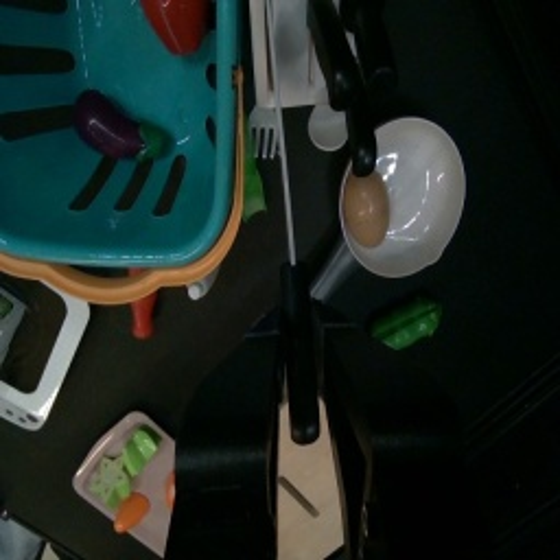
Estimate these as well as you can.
camera depth of the surface at (49, 292)	35.3 centimeters
camera depth of the eggplant seen at (110, 125)	29.5 centimeters
camera depth of the surface at (405, 390)	7.9 centimeters
